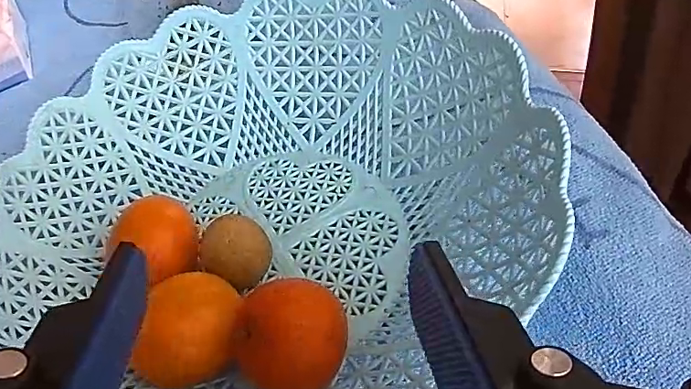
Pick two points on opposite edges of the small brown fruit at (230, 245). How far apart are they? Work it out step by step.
Real size ≈ 2.7 cm
Edge pixels: (204, 230), (268, 268)
Apparent size = √((268 - 204)² + (268 - 230)²) = 74 px
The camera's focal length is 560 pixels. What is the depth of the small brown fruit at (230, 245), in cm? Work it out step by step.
Depth = focal length × real size / apparent size = 560 × 2.7 / 74 = 20.4 cm
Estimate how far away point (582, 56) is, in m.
1.601
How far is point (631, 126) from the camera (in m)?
0.923
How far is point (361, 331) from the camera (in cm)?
18.5
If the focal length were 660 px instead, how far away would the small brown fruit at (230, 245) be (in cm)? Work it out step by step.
Depth = focal length × real size / apparent size = 660 × 2.7 / 74 = 24.1 cm
